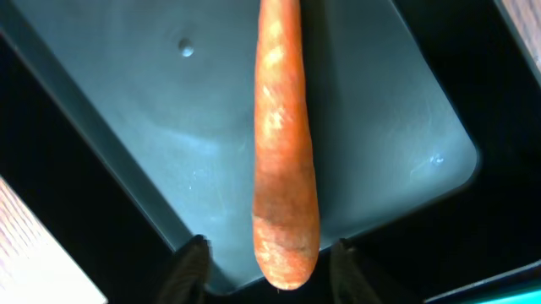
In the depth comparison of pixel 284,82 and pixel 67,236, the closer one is pixel 284,82.
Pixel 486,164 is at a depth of 11.9 cm.
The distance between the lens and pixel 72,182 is 14.5 cm.
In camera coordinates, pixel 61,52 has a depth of 14.7 cm.
